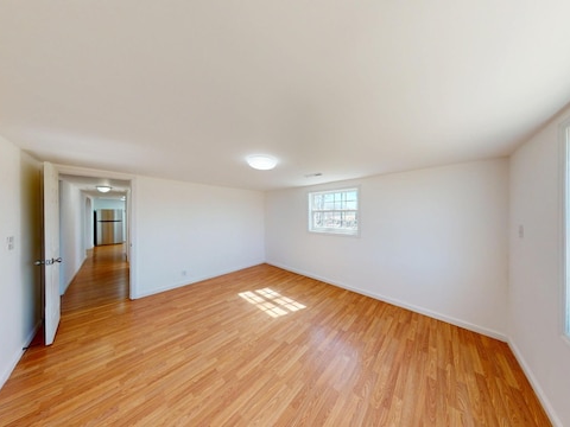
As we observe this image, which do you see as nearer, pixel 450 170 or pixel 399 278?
pixel 450 170

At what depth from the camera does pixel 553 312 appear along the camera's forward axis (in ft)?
4.09

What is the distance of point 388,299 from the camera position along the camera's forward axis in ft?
9.96

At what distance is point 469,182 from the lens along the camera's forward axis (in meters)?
2.28

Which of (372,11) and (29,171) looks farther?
(29,171)

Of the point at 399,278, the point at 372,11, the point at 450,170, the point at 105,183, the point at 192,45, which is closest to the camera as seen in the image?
the point at 372,11

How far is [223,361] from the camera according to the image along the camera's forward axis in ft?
6.78

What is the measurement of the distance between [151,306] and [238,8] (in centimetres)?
376

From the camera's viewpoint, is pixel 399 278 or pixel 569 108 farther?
pixel 399 278

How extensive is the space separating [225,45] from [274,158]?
5.06 feet

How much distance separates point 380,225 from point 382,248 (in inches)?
13.9

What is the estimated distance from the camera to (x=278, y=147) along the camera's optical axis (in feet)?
6.79

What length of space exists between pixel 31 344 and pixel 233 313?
199 centimetres

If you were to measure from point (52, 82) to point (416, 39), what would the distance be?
1.71 m

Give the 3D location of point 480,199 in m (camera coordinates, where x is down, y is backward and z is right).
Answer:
(-0.16, -2.20, 2.33)

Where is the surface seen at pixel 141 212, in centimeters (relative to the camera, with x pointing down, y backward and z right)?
(-1, -373, -224)

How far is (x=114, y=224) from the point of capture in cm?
988

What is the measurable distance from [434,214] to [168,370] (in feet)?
11.1

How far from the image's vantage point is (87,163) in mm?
2953

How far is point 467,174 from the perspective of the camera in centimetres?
229

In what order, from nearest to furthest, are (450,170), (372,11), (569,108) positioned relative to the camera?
1. (372,11)
2. (569,108)
3. (450,170)

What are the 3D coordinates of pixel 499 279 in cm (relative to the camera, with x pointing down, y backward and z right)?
(74, -209, 245)

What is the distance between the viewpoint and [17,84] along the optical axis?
125 cm
